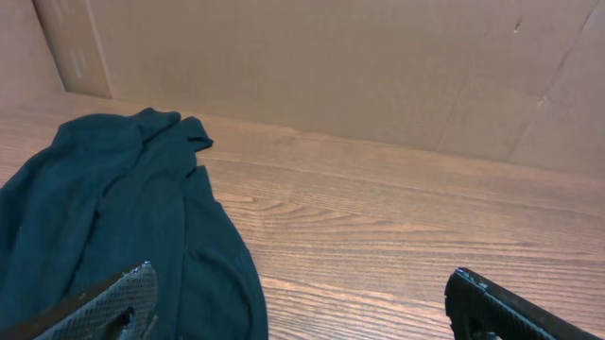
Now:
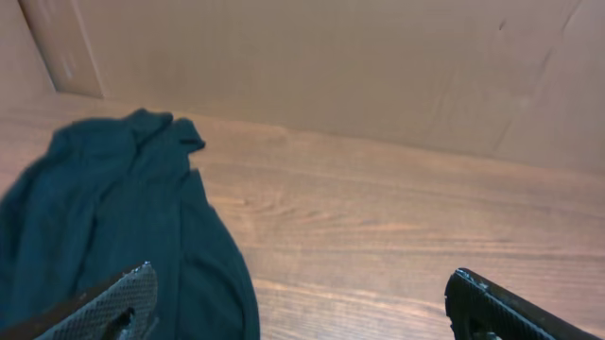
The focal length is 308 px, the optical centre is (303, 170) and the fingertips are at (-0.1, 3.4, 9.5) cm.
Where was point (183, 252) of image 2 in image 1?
[187, 247]
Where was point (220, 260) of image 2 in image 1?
[226, 256]
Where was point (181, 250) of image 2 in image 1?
[184, 245]
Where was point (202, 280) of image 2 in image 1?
[207, 275]
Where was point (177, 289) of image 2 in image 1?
[179, 283]
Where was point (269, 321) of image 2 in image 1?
[277, 321]
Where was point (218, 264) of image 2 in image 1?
[224, 260]
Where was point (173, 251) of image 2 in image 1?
[176, 246]
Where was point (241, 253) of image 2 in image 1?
[248, 250]
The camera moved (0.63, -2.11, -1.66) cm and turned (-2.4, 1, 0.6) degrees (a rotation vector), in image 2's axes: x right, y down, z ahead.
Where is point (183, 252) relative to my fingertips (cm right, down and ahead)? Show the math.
Same point in image 1: (187, 247)
Lens distortion: small
Corrected for the turn = (187, 247) rotated by (2.4, -1, -0.6) degrees = (183, 235)
Parallax in y = 235 − 252 = -17 px
Pixels from centre = 235 − 170 = 65 px
Depth = (focal length × move down − pixels from centre × move ahead) ÷ parallax = (308 × (-2.11) − 65 × (-1.66)) ÷ (-17) = (-649.88 − (-107.9)) ÷ (-17) = -541.98 ÷ (-17) = 31.9 cm
Right of the camera = (x − centre x) × depth ÷ focal length = (183 − 303) × 31.9 ÷ 308 = -12.4 cm
Down from the camera = (y − centre y) × depth ÷ focal length = (252 − 170) × 31.9 ÷ 308 = 8.5 cm
From the fingertips = (right, down, depth) − fingertips = (-12.4, 8.5, 31.9) − (-0.1, 3.4, 9.5) = (-12.3, 5.1, 22.4) cm
Between the fingers? no
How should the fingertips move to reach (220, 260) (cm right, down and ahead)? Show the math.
Same point in image 1: (226, 256)
Lens distortion: small
Corrected for the turn = (226, 256) rotated by (2.4, -1, -0.6) degrees = (222, 243)
Parallax in y = 243 − 260 = -17 px
Pixels from centre = 243 − 170 = 73 px
Depth = (focal length × move down − pixels from centre × move ahead) ÷ parallax = (308 × (-2.11) − 73 × (-1.66)) ÷ (-17) = (-649.88 − (-121.18)) ÷ (-17) = -528.7 ÷ (-17) = 31.1 cm
Right of the camera = (x − centre x) × depth ÷ focal length = (220 − 303) × 31.1 ÷ 308 = -8.4 cm
Down from the camera = (y − centre y) × depth ÷ focal length = (260 − 170) × 31.1 ÷ 308 = 9.1 cm
From the fingertips = (right, down, depth) − fingertips = (-8.4, 9.1, 31.1) − (-0.1, 3.4, 9.5) = (-8.3, 5.7, 21.6) cm
Between the fingers? no
